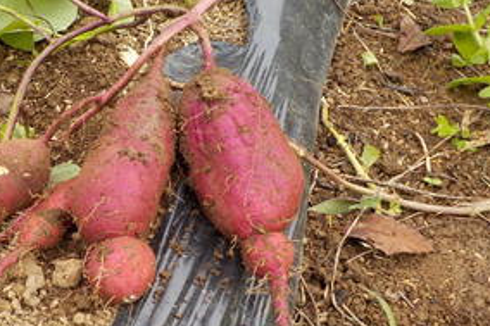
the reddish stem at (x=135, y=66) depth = 63.2 cm
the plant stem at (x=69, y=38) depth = 66.7 cm
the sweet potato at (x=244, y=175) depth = 58.4 cm
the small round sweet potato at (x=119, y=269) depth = 55.4 cm
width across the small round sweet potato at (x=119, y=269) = 4.3 cm
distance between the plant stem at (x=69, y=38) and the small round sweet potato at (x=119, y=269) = 20.2 cm
